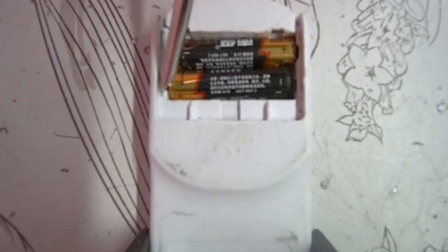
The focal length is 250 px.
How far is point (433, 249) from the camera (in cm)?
9.6
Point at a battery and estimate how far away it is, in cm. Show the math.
Position in the image: (270, 83)
Endpoints: (169, 84), (295, 83)
Size in the image = sqrt((295 - 169)^2 + (84 - 83)^2) = 126 px
True size ≈ 4.4 cm
Distance = focal length * true size / size in the image = 250 * 4.4 / 126 = 8.7 cm
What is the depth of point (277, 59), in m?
0.09
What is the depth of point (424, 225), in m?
0.10
